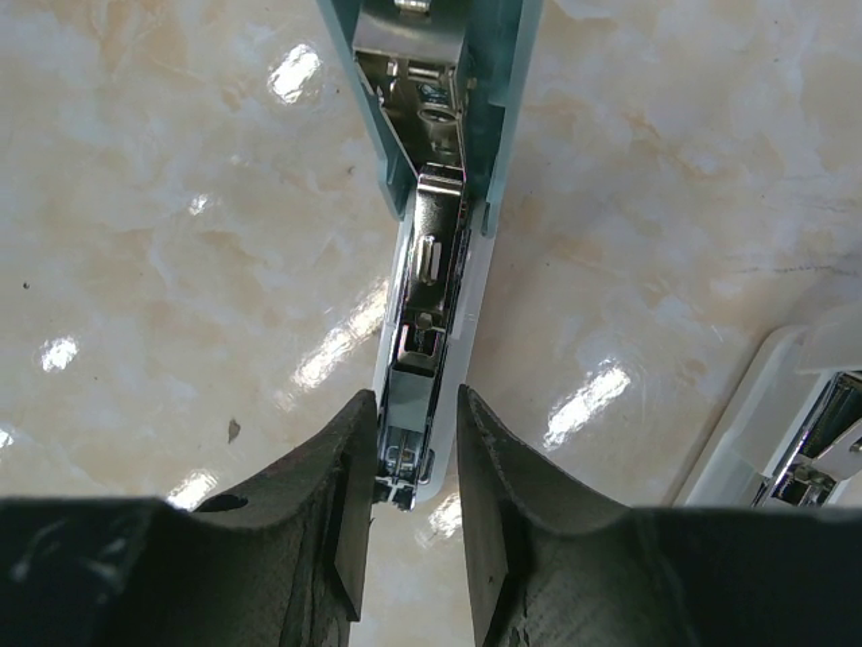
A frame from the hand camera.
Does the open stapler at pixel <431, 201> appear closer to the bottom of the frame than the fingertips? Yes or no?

No.

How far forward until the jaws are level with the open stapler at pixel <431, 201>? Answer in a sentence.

Along where the gripper points, the separation between its tips and the open stapler at pixel <431, 201> is 0.9 inches.

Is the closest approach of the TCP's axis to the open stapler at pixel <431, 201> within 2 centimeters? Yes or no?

No.

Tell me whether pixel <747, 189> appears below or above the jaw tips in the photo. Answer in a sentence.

Pixel <747, 189> appears above the jaw tips in the photo.

